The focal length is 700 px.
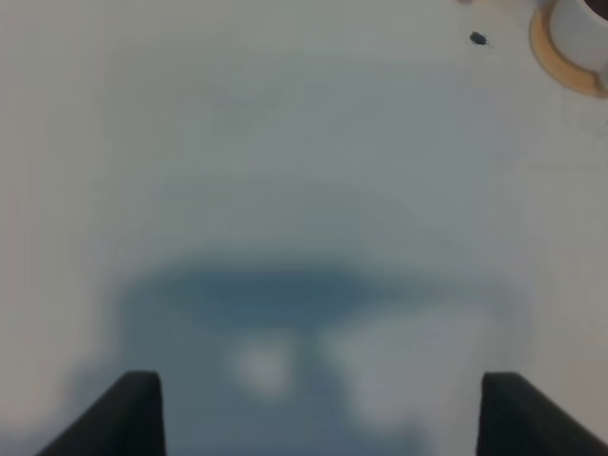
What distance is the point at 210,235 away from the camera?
0.35m

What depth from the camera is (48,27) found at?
396 millimetres

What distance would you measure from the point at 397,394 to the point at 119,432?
9.71 inches

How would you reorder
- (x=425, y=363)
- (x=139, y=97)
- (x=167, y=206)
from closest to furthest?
(x=425, y=363) → (x=167, y=206) → (x=139, y=97)

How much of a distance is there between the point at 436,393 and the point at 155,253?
0.15 meters

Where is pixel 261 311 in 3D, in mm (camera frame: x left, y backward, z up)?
(20, -340, -40)

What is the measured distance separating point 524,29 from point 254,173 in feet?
0.61

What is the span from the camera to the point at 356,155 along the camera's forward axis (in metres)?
0.38

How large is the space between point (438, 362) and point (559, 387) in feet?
0.19

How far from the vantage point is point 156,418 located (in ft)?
0.38

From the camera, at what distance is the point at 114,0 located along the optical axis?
40.6cm

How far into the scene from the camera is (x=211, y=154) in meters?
0.37

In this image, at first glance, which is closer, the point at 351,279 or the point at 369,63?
the point at 351,279

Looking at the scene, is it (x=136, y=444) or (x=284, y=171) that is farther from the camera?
(x=284, y=171)

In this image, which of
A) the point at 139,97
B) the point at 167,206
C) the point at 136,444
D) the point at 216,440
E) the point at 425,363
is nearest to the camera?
the point at 136,444

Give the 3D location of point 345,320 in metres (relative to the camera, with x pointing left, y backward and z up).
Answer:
(-0.020, -0.341, -0.045)

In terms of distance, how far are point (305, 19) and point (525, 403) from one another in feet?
1.12

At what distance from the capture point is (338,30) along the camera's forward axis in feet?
1.34

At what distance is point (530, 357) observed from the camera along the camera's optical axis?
1.117ft

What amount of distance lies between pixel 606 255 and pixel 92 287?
0.26 metres

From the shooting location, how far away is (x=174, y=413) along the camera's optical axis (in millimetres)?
318

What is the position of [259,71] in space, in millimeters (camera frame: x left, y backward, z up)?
(25, -395, 88)

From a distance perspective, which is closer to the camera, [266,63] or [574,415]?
[574,415]
